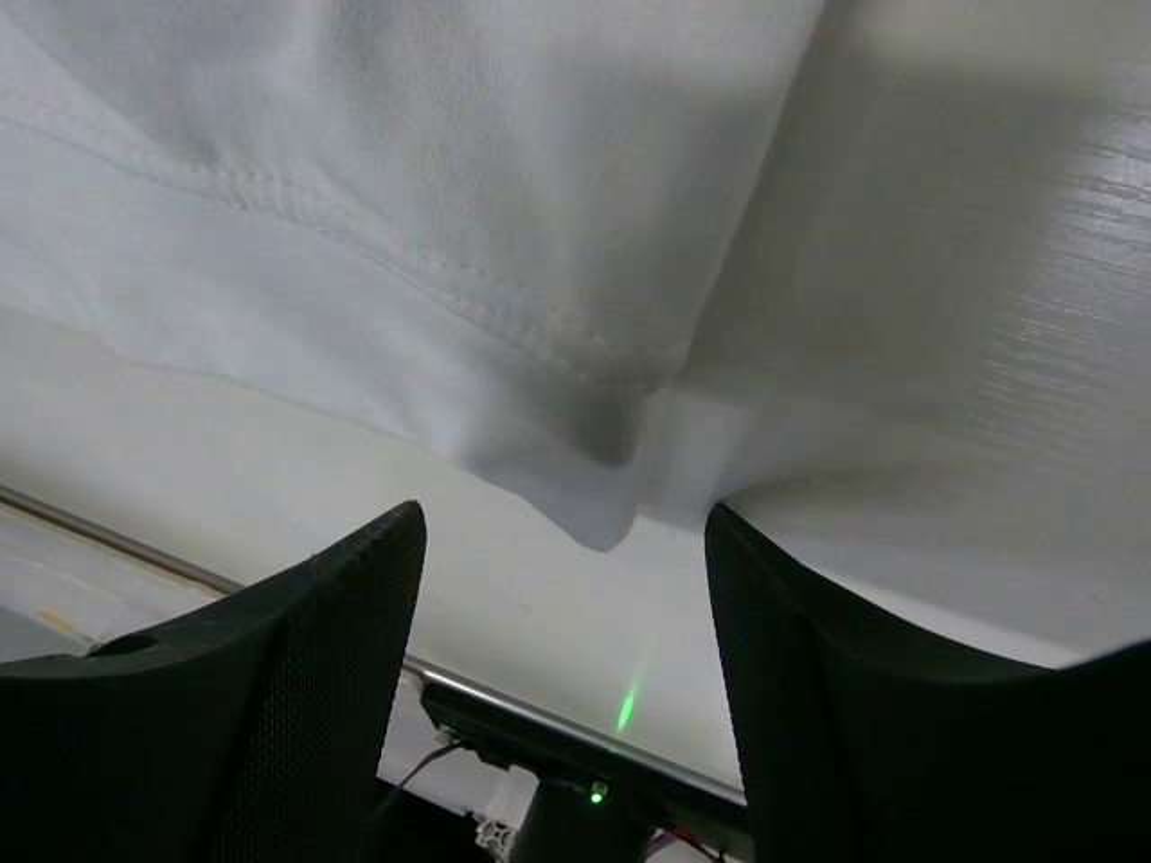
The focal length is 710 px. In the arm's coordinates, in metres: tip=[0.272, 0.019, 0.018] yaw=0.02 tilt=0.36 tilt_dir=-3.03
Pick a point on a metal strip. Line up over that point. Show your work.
Metal strip: at (42, 511)
Spot straight below the gripper: (573, 496)
Error right in the image ≈ -0.321 m
Error up in the image ≈ -0.202 m
Image right, in the arm's axes = (cos(yaw), sin(yaw)) = (cos(0.02), sin(0.02)) = (1.000, 0.020)
Image up, in the arm's axes = (-sin(yaw), cos(yaw)) = (-0.020, 1.000)
Move = error right × image right + error up × image up = -0.321 × (1.000, 0.020) + (-0.202) × (-0.020, 1.000) = (-0.317, -0.208) m
New position = tip + move = (0.272, 0.019) + (-0.317, -0.208) = (-0.045, -0.189) m
Distance to move = √((-0.317)² + (-0.208)²) = 0.379 m
Lined up before the move (within 0.02 m)? 0.379 ≥ 0.02, so no
